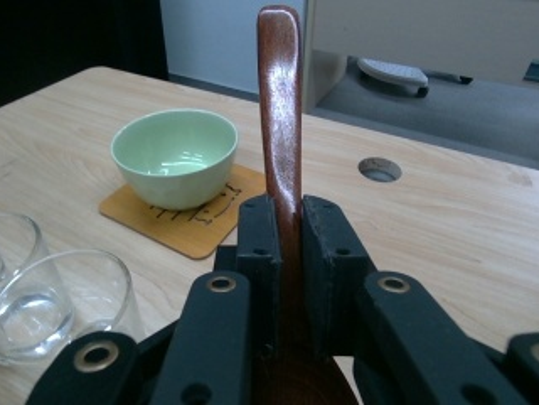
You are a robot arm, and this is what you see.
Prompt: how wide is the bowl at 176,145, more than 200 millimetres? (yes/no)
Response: no

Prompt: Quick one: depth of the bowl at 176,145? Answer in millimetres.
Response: 412 millimetres

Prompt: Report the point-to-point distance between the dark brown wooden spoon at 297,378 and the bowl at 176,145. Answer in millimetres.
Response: 359 millimetres

